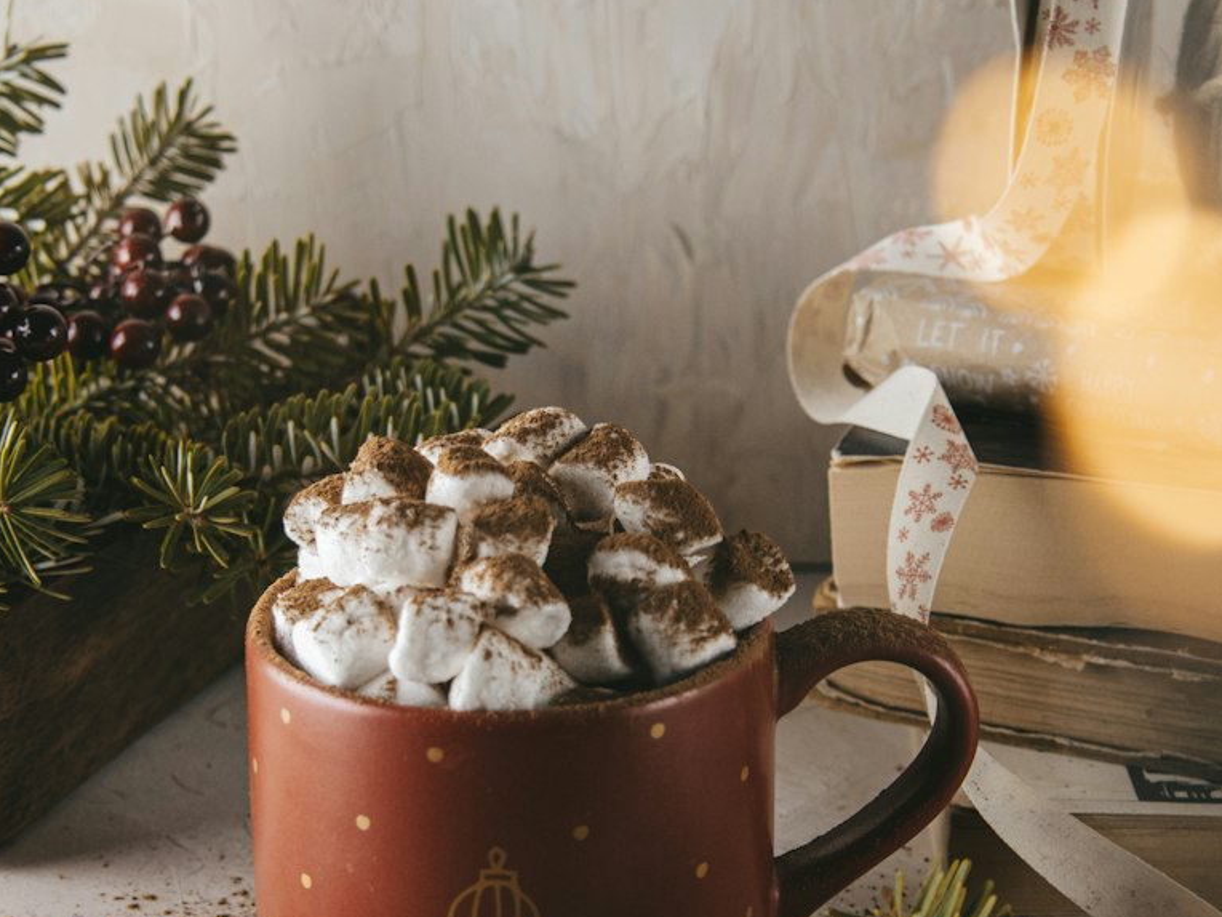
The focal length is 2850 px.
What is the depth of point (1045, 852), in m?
0.528
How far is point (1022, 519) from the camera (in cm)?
57.4
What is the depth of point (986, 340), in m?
0.595
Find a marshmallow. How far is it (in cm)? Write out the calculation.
Position in the image: (387, 543)
Opposite edges: (317, 544), (455, 543)
Apparent span = √((455 - 317)² + (544 - 543)²) = 138 px
Physical span ≈ 2.3 cm
Distance from the camera = focal length · physical span / apparent span = 2850 · 2.3 / 138 = 47.5 cm
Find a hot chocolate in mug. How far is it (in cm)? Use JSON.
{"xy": [549, 874], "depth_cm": 45.6}
